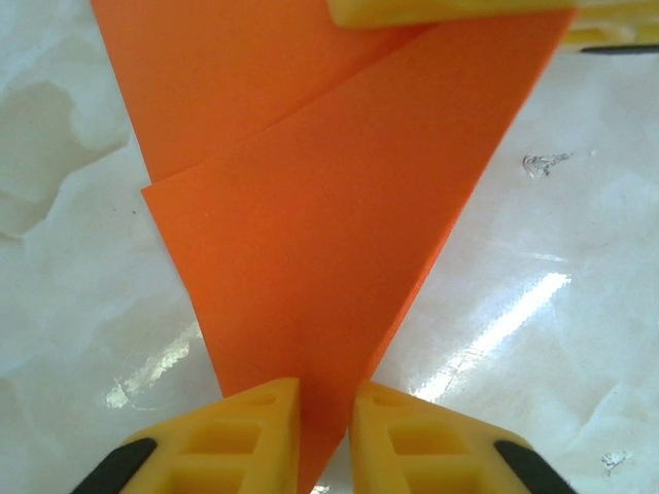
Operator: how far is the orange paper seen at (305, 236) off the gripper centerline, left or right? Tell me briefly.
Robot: Just about 0.005 m to the left.
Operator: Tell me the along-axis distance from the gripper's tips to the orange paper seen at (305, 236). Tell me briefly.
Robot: 0.021 m or so.
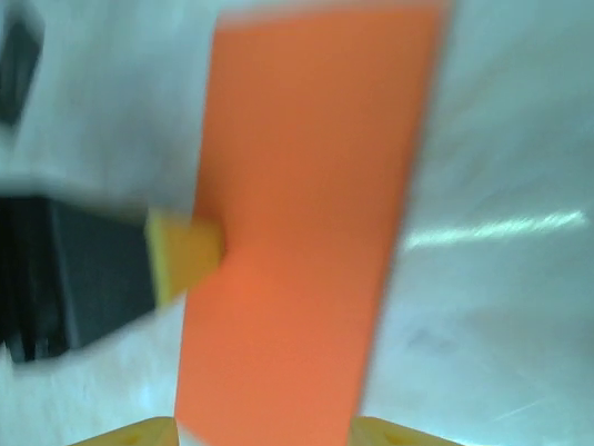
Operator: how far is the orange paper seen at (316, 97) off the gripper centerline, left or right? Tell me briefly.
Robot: Just about 0.019 m to the right.
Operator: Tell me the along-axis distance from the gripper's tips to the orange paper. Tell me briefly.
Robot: 0.094 m or so.
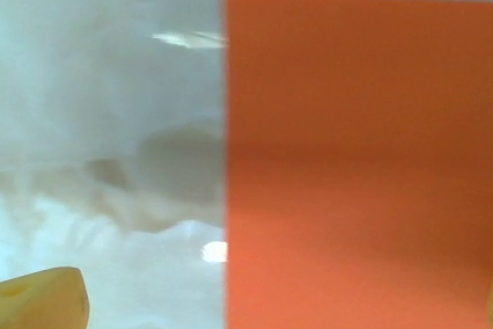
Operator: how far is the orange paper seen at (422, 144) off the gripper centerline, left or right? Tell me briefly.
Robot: Just about 0.028 m to the right.
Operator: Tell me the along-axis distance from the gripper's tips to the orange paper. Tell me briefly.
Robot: 0.014 m or so.
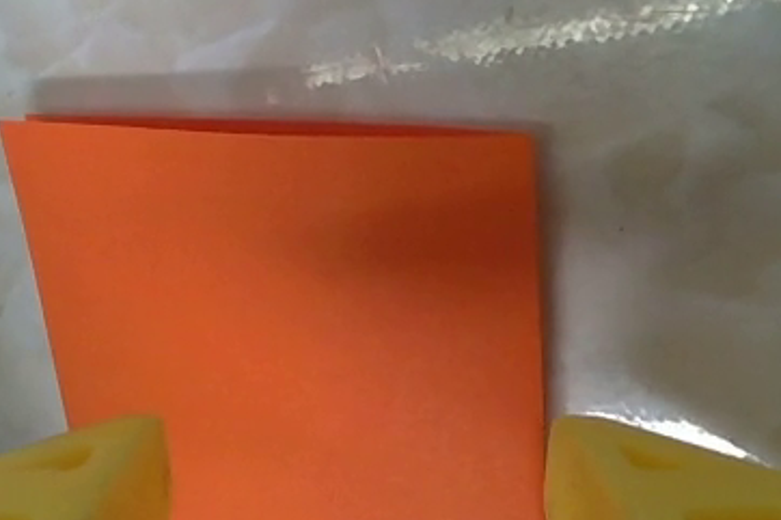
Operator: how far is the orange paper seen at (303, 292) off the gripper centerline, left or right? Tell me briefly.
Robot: Just about 0.008 m to the left.
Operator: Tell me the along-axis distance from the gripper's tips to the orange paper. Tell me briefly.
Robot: 0.033 m or so.
